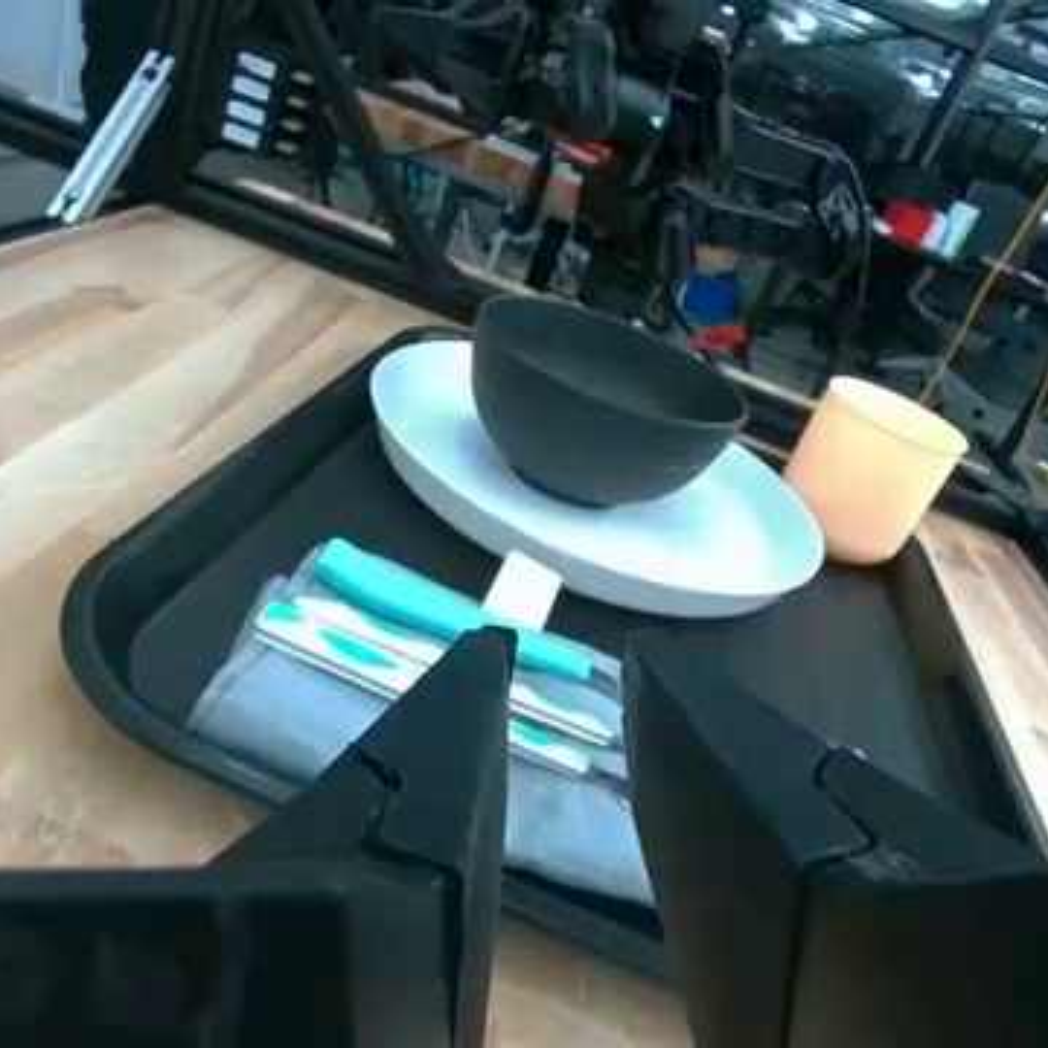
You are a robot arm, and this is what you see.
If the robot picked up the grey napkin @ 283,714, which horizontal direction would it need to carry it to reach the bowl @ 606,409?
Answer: Right.
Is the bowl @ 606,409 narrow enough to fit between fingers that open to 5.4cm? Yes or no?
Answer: No.
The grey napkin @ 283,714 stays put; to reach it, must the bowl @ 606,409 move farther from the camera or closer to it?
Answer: Closer.
